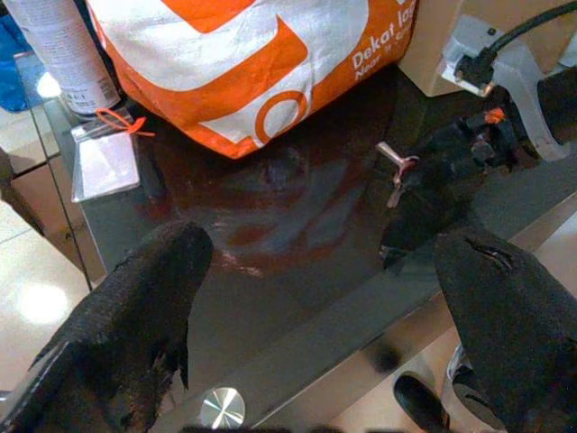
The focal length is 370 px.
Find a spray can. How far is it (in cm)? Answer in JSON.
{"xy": [52, 26], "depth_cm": 33.1}
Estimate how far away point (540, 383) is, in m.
0.062
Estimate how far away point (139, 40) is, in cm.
27.4
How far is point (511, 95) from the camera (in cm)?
23.6
